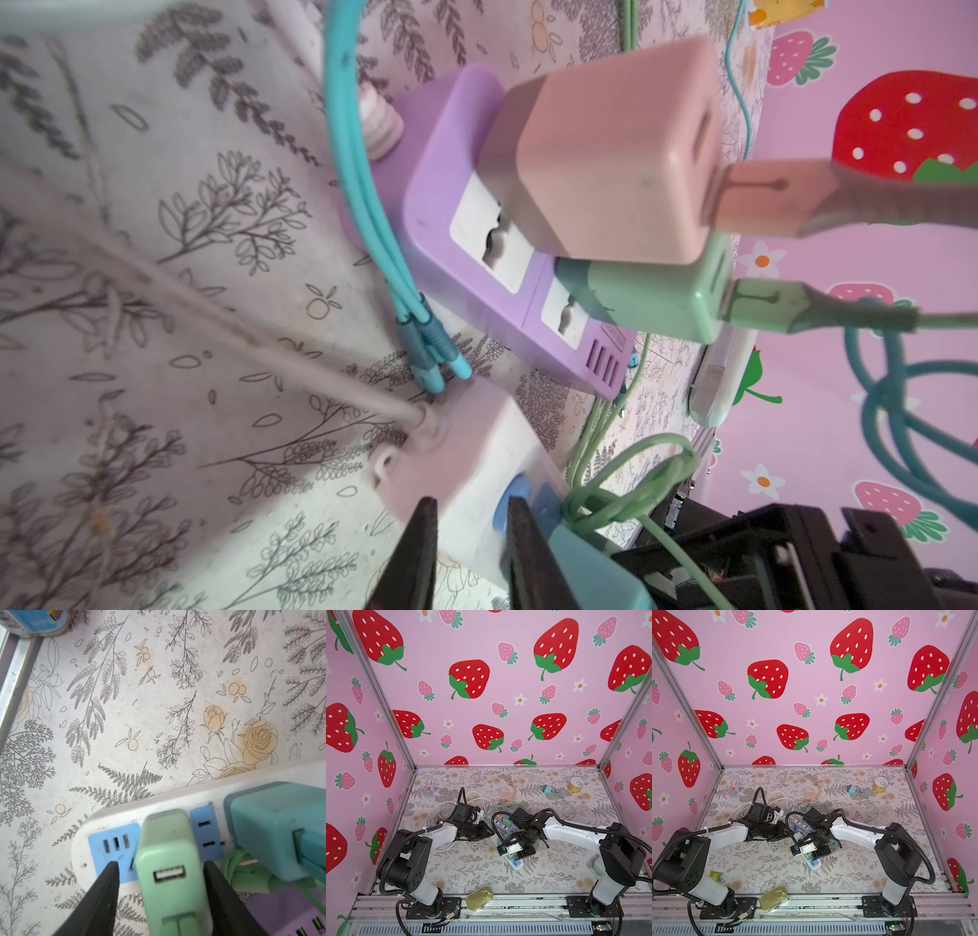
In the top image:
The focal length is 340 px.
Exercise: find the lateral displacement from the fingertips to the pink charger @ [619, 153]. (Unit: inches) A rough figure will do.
Right: 1in.
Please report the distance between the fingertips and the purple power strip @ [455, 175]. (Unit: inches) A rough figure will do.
3in.
